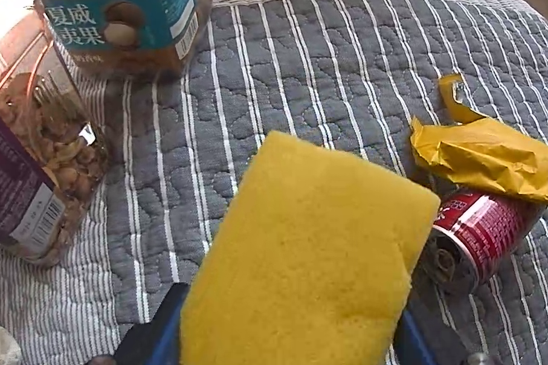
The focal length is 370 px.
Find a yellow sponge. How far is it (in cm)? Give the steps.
Pixel: (306, 289)
Edge pixels: (210, 247), (396, 327)
Span in the image = sqrt((396 - 210)^2 + (327 - 247)^2) = 202 px
Actual span: about 5.5 cm
Distance from the camera = focal length * actual span / span in the image = 370 * 5.5 / 202 = 10.1 cm
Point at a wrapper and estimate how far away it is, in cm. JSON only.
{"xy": [480, 155], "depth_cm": 19.1}
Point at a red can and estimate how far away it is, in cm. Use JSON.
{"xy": [480, 233], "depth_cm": 17.7}
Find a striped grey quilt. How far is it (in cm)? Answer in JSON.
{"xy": [336, 71], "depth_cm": 26.0}
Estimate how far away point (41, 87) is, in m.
0.138
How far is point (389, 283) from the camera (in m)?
0.094
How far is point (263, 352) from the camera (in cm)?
9.0
